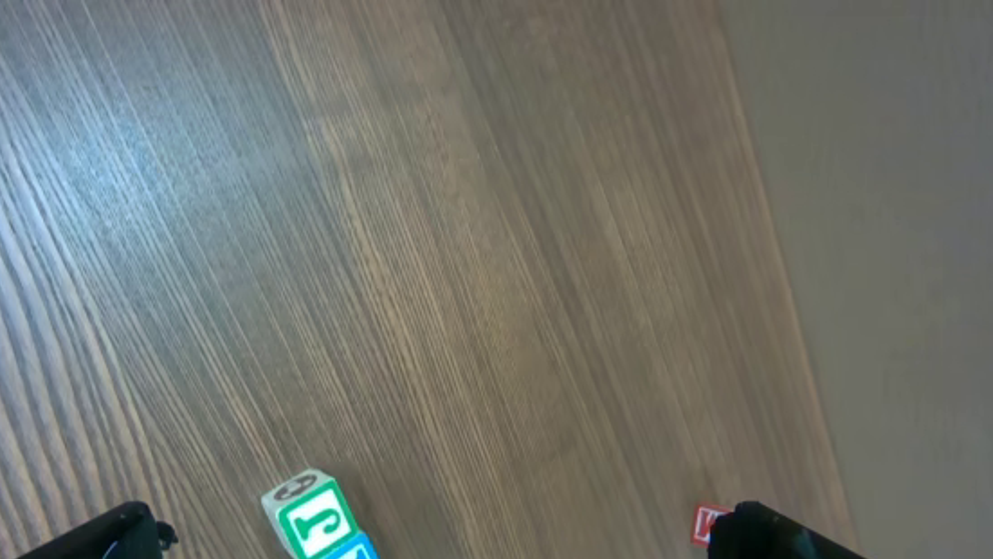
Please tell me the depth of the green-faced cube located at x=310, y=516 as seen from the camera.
258 mm

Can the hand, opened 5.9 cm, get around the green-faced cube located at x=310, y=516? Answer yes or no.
yes

